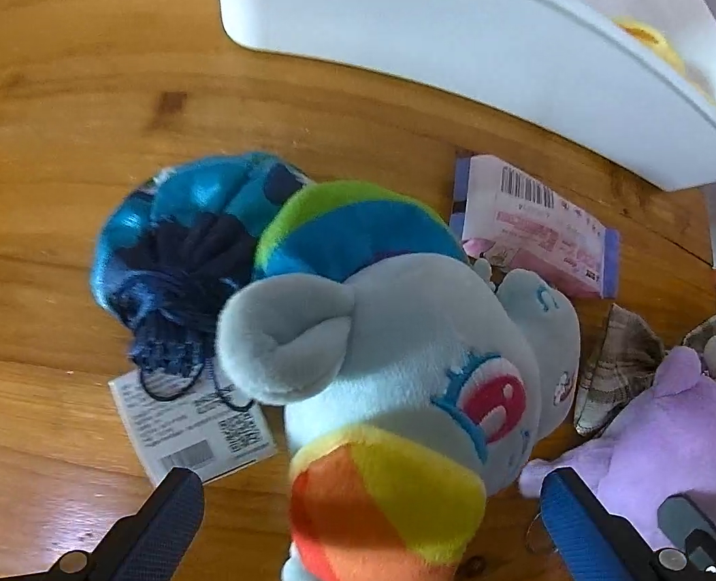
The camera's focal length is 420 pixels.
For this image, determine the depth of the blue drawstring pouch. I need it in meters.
Approx. 0.106 m
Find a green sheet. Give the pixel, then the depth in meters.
Green sheet not visible
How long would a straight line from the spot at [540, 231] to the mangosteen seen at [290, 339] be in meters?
Can't see any mangosteen
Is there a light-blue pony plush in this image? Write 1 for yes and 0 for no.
1
